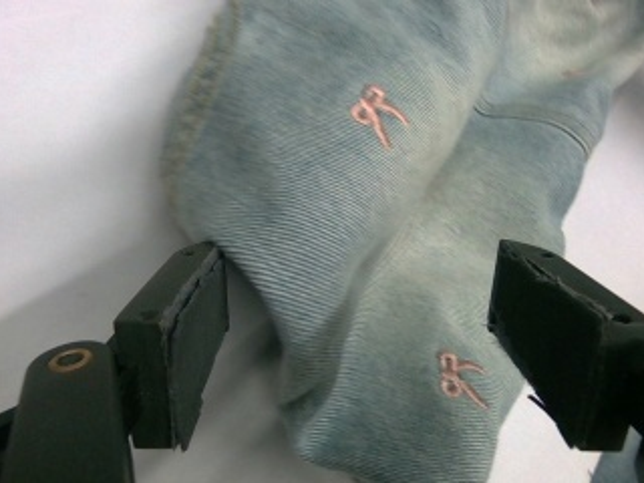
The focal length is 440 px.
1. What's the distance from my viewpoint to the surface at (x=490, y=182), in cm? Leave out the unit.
19.2
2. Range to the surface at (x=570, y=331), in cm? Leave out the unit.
7.6
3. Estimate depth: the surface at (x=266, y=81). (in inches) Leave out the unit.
4.9
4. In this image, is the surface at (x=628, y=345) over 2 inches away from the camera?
yep
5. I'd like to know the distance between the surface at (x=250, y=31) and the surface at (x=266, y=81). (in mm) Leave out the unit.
22
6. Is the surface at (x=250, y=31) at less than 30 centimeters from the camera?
yep
